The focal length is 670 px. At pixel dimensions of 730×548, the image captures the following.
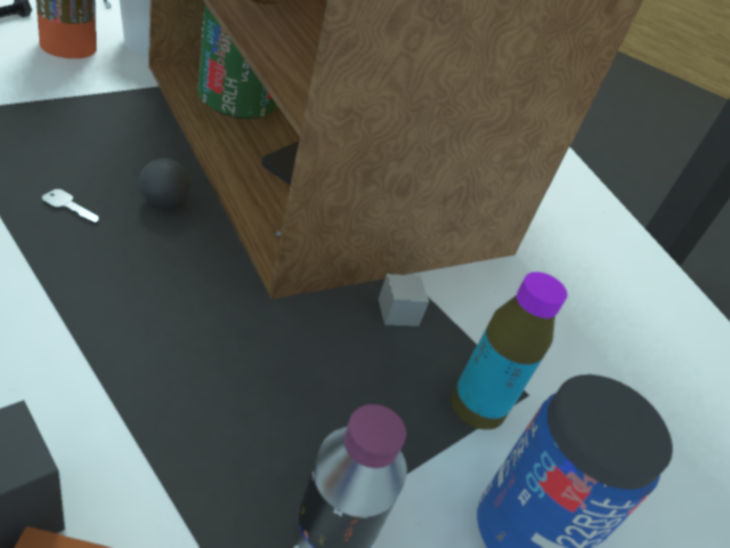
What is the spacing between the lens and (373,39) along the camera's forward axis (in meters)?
0.42

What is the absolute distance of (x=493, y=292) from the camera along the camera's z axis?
0.62 meters

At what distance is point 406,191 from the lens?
533mm

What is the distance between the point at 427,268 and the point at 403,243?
5.3 centimetres

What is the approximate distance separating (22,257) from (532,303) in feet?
1.25

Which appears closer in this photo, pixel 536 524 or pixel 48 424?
pixel 536 524

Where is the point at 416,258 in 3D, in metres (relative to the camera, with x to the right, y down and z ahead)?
(0.047, -0.014, 0.601)

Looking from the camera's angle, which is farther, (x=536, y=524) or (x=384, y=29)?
(x=384, y=29)

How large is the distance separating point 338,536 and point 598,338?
343 mm

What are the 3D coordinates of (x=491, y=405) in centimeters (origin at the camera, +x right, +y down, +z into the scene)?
(9.0, 9.4, 48.0)

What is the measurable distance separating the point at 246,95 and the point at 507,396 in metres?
0.42

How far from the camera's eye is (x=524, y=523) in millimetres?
388

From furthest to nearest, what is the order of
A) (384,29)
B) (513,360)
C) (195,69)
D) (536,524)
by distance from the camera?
(195,69) > (513,360) > (384,29) > (536,524)

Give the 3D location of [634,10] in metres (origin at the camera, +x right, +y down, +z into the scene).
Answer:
(0.207, -0.202, 0.511)

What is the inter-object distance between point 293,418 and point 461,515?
0.426ft

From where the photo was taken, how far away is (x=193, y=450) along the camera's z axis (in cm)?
43.0

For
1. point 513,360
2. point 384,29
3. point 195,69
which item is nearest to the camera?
point 384,29

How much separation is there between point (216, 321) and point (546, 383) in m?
0.27

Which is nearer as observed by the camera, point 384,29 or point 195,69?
point 384,29

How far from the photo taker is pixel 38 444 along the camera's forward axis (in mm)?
344

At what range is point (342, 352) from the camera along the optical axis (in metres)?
0.52

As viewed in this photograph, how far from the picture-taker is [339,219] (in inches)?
20.45

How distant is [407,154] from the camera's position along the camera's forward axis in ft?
1.66
